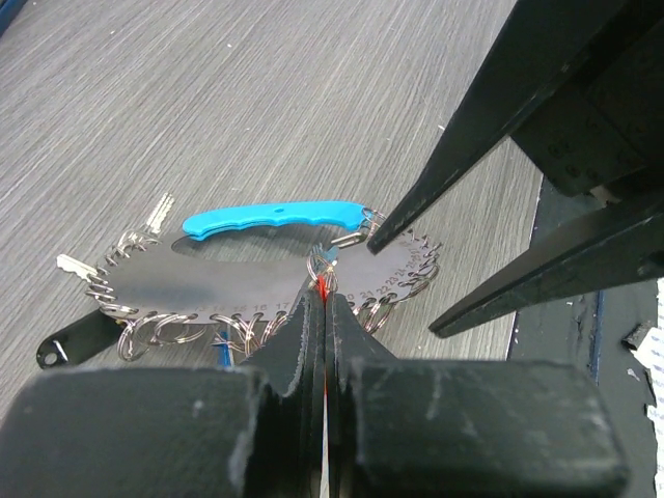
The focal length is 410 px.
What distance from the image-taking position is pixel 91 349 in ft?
0.71

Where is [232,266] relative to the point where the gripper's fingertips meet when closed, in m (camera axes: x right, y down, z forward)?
(-0.051, -0.010, 0.072)

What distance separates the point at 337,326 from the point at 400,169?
0.763 ft

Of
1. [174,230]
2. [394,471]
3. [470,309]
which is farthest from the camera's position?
[174,230]

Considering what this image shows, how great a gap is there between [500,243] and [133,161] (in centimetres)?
26.9

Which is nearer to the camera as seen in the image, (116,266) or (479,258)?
(116,266)

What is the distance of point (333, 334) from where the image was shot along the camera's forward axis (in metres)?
0.10

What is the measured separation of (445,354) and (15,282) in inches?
10.11

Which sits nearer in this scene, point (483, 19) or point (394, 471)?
point (394, 471)

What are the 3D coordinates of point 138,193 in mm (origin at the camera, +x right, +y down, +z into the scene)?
(-127, -38, 265)

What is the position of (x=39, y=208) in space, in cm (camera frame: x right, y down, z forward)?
(-18.0, -2.7, 24.8)

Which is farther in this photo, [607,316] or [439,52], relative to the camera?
[439,52]

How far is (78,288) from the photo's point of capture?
0.760 ft

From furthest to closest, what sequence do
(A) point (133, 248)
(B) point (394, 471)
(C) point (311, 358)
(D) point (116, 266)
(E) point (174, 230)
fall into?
(E) point (174, 230), (A) point (133, 248), (D) point (116, 266), (C) point (311, 358), (B) point (394, 471)

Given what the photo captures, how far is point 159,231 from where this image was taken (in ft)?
0.84

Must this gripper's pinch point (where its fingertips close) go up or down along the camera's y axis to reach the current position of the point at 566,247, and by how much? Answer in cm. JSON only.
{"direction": "up", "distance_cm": 1.9}

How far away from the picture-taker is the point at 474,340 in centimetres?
26.7

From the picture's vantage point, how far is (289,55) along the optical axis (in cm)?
34.9

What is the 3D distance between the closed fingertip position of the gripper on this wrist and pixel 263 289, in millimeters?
53

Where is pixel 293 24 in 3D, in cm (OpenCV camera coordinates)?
(-3.6, -20.6, 36.8)

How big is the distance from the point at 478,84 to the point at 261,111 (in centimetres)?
22.7

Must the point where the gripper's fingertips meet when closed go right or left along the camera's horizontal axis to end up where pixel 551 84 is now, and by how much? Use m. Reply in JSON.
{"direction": "right", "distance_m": 0.061}

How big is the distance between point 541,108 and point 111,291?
0.20m

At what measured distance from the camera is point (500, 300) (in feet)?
0.46

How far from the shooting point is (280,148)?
0.30 m

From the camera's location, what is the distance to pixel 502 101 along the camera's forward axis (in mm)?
116

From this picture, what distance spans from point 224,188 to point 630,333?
0.30 meters
